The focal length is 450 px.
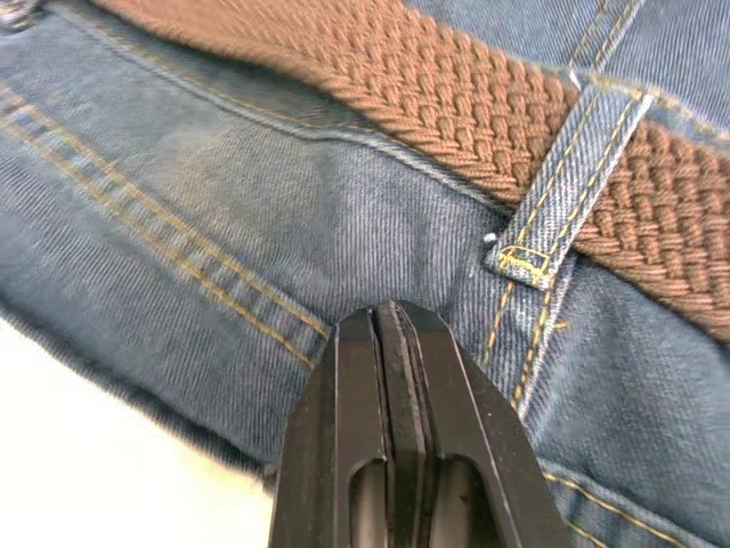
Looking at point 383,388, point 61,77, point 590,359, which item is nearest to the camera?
point 383,388

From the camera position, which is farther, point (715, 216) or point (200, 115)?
point (200, 115)

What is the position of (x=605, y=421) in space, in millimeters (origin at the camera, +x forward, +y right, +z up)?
(89, 50, -31)

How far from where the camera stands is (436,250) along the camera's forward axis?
0.099 metres

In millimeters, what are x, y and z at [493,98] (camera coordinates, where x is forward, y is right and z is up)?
(104, 32, 41)

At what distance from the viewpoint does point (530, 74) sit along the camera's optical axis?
0.353 feet

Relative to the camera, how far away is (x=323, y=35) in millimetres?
114

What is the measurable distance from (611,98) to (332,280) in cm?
7.7

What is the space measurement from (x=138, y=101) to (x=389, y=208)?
83mm

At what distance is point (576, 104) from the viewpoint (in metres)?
0.101

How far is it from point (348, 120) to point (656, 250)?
7.7 cm

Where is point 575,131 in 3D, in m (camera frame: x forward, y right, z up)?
(0.097, 0.048, 0.031)

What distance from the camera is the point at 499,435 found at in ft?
0.197

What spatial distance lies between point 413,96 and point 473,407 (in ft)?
0.247

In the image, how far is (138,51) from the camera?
132 mm

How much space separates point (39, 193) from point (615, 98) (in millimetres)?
144

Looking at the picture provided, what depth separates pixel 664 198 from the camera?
0.092 metres

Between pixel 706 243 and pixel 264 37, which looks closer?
pixel 706 243

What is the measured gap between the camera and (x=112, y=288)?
107 mm

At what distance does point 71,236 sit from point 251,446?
70mm

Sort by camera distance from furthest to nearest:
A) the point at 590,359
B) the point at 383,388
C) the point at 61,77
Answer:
the point at 61,77
the point at 590,359
the point at 383,388

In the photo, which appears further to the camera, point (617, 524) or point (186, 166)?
point (186, 166)

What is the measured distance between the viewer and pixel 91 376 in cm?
10.6
